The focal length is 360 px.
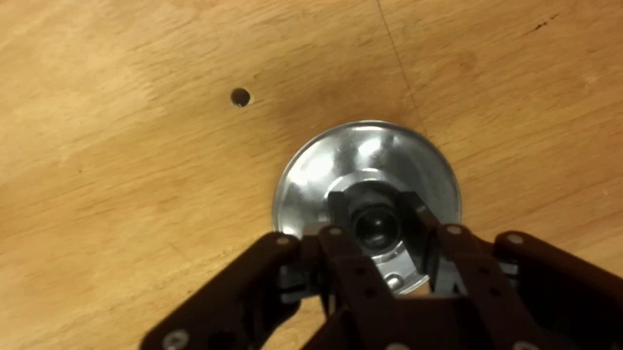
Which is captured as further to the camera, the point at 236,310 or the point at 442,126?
the point at 442,126

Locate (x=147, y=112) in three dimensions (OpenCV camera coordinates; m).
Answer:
(-0.080, -0.032, 0.173)

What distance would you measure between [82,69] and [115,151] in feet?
0.135

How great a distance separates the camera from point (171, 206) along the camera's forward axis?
0.181 m

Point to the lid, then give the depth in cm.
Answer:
(311, 178), 17.2 cm

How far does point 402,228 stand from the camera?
0.160 meters

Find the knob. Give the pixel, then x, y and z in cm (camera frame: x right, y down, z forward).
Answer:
(377, 227), at (2.8, 2.2, 15.8)

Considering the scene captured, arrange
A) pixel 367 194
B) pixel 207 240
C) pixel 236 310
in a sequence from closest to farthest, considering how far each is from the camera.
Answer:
pixel 236 310 < pixel 367 194 < pixel 207 240

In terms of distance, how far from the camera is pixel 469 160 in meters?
0.179

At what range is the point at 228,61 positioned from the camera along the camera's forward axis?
170 millimetres

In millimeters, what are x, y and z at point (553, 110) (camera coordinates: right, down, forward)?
(118, -33, 175)

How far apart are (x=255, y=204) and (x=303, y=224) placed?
0.027 m

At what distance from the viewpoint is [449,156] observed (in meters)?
0.178

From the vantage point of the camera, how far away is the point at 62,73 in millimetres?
171

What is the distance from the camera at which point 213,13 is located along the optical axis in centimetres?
16.6

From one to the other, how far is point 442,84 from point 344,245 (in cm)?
10.1

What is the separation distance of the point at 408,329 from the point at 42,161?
19.0 centimetres

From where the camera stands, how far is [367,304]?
83 millimetres

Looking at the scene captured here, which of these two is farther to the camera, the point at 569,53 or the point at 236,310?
the point at 569,53
